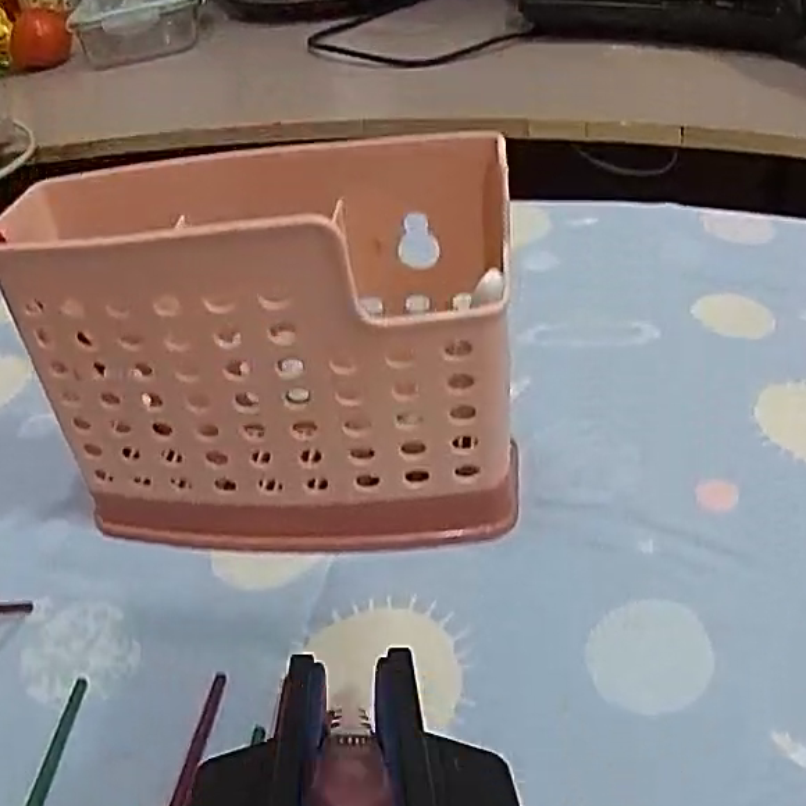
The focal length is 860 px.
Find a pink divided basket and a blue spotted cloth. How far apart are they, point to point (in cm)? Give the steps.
Pink divided basket: pixel (266, 356), depth: about 29.2 cm
Blue spotted cloth: pixel (799, 626), depth: about 28.6 cm
Offset in the image plane: about 21.8 cm
Depth offset = 29.2 - 28.6 = 0.6 cm
Total distance = sqrt(offset in the image plane^2 + depth offset^2) = sqrt(21.8^2 + 0.6^2) = 21.8 cm
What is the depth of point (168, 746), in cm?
29.4
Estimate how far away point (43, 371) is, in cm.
32.2
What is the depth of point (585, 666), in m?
0.292
